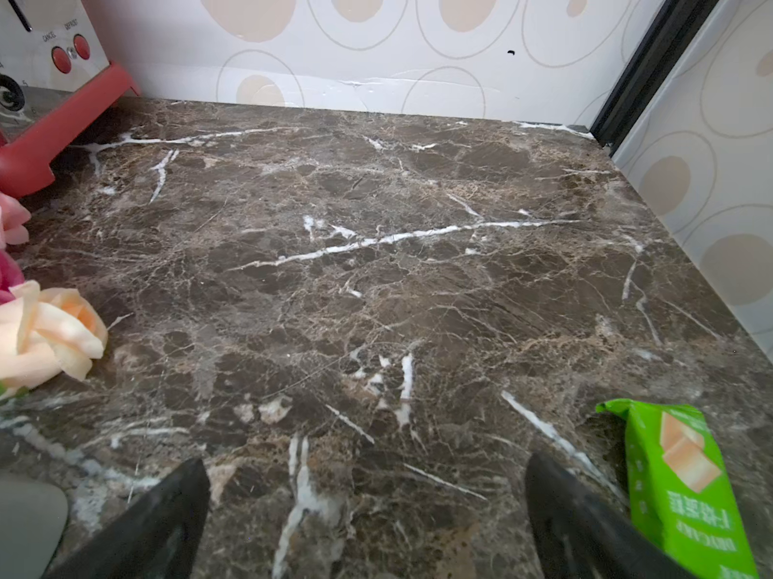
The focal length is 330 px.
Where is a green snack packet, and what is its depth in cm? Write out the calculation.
Location: (684, 509)
Edge pixels: (630, 506), (726, 475)
Size in pixels = sqrt((726 - 630)^2 + (506 - 475)^2) = 101 px
Physical size: about 4.4 cm
Distance from the camera = focal length * physical size / size in pixels = 330 * 4.4 / 101 = 14.4 cm
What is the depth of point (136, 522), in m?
0.069
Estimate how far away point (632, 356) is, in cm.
19.9
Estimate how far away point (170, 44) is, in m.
0.357
